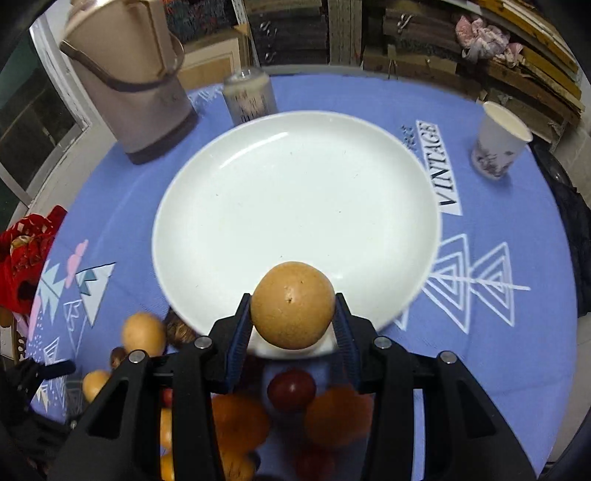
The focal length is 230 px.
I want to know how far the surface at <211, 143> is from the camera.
239 mm, roughly.
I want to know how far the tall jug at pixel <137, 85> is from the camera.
198 mm, roughly.
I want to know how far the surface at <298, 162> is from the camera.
238 mm, roughly.
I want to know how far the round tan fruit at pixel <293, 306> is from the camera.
98 mm, roughly.
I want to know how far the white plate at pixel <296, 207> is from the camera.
210 mm, roughly.
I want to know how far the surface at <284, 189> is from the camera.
223 mm, roughly.
